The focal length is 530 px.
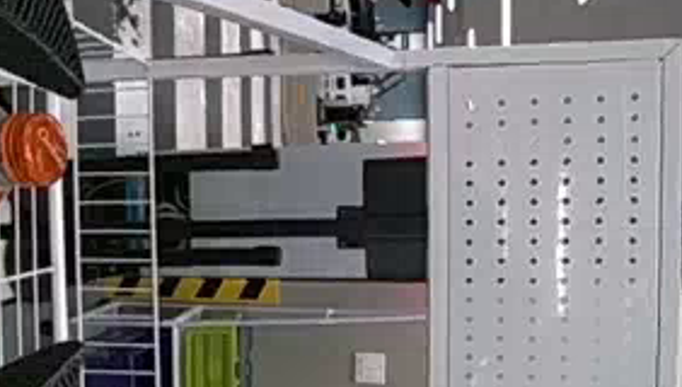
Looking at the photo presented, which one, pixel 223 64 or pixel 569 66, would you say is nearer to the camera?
pixel 569 66

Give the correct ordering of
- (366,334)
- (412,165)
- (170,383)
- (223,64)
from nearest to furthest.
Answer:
(223,64), (412,165), (170,383), (366,334)

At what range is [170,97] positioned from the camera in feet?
7.339

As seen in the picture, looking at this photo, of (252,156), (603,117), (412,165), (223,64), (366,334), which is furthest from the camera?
(366,334)

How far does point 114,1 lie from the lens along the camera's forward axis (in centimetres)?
240.1

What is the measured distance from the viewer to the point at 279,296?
209.0cm

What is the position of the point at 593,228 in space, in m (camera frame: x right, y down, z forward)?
(0.198, 0.028, 0.433)

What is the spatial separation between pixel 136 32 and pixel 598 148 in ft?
8.672

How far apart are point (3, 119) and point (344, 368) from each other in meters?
1.999

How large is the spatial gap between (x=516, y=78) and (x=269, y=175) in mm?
1763

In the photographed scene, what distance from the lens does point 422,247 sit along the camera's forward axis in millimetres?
1403

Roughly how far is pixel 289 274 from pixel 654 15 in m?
2.497

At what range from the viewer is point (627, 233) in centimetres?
43.2

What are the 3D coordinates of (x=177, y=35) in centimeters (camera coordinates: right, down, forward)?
(-99.5, -96.1, 313.5)

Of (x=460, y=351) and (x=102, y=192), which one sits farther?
(x=102, y=192)

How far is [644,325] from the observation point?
1.421ft

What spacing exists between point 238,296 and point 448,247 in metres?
1.768

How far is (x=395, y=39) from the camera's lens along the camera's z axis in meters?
9.428

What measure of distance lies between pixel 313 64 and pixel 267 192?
1.685 metres

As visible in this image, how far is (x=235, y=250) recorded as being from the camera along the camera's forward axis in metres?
1.653

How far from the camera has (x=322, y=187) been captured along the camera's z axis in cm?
212.0

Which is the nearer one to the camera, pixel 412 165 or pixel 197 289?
pixel 412 165

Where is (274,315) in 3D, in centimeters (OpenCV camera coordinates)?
(-27.8, 50.6, 213.3)
